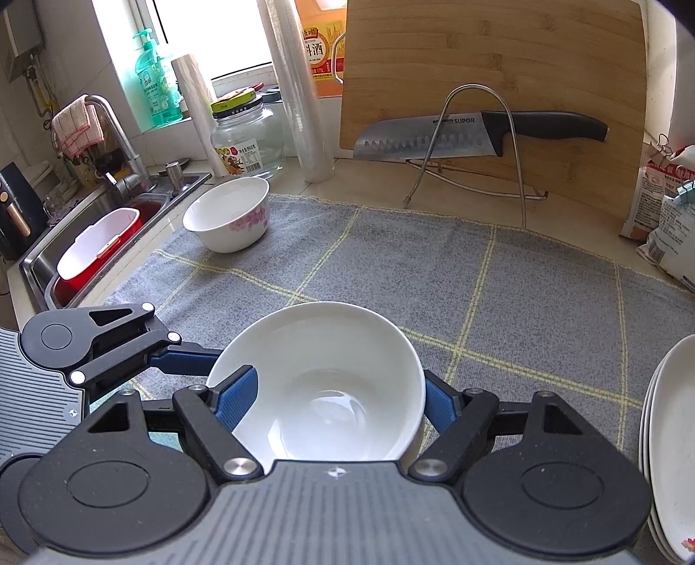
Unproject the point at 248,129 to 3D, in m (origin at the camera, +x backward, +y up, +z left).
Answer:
(-0.417, 0.249, 0.131)

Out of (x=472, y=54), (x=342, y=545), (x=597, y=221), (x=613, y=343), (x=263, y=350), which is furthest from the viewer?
(x=597, y=221)

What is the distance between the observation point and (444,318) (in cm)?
25.0

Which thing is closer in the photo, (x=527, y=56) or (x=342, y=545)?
(x=342, y=545)

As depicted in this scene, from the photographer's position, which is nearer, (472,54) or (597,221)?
(472,54)

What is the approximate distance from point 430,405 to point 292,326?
80 mm

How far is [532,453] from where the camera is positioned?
0.177ft

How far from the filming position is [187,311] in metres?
0.31

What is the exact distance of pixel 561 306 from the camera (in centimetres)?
23.1

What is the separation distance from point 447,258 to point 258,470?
0.28m

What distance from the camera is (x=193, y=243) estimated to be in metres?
0.40

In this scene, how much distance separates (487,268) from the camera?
0.28m

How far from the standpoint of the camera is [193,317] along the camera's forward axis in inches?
11.93

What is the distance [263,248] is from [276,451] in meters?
0.24

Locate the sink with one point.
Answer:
[99,248]

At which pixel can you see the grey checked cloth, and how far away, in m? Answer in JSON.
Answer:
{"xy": [499, 277], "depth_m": 0.266}

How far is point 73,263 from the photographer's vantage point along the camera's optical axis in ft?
1.65

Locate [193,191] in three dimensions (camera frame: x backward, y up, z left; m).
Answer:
(-0.530, 0.196, 0.266)

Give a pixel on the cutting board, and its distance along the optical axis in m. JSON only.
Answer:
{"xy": [499, 65], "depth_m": 0.229}

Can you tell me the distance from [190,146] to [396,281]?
2.056ft
